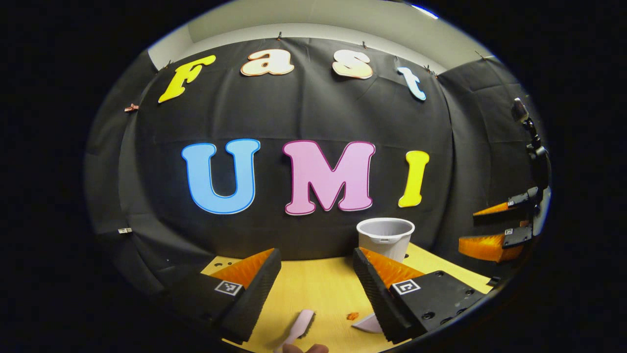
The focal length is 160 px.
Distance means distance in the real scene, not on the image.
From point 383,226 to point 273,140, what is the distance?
59.3 cm

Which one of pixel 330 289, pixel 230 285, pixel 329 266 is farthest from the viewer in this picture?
pixel 329 266

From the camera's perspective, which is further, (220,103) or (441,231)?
(441,231)

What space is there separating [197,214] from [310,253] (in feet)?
1.74

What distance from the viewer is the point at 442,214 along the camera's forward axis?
703 millimetres

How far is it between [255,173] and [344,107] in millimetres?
435

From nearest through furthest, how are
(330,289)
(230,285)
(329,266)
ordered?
1. (230,285)
2. (330,289)
3. (329,266)

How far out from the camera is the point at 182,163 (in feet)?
1.59

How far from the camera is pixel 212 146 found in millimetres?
494

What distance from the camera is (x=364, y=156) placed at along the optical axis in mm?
571

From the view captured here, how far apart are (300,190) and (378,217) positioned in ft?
1.22

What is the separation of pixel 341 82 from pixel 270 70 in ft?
0.99

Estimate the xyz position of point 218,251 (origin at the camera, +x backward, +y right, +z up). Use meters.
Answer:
(-0.560, -0.436, -0.372)

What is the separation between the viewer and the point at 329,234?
61.5cm

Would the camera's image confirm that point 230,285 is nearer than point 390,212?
Yes

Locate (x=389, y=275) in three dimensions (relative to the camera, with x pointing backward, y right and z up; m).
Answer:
(-0.078, 0.052, -0.074)

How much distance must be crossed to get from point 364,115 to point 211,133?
1.982ft

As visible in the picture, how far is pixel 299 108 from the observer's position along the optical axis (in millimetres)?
517

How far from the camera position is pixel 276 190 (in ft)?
1.80

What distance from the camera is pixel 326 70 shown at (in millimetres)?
509

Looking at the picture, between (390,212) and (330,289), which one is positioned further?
(390,212)

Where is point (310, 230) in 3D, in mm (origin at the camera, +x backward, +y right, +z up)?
(-599, -7, -226)

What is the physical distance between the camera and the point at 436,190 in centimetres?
66.7
